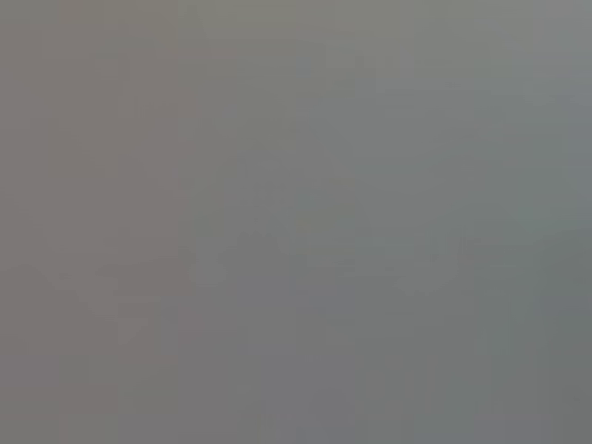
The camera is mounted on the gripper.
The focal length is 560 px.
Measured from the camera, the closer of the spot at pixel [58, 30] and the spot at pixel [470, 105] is the spot at pixel [58, 30].
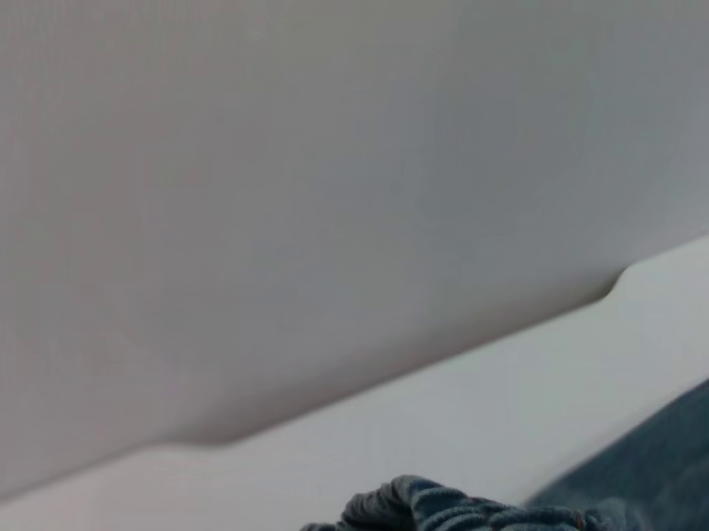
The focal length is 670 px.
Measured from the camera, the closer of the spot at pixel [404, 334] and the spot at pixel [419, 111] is the spot at pixel [419, 111].
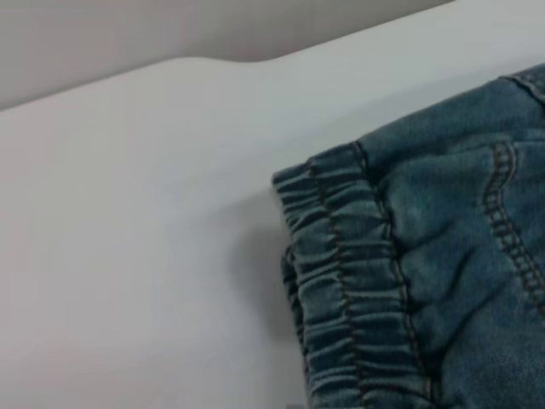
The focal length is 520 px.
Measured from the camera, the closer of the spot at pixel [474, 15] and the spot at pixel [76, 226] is the spot at pixel [76, 226].
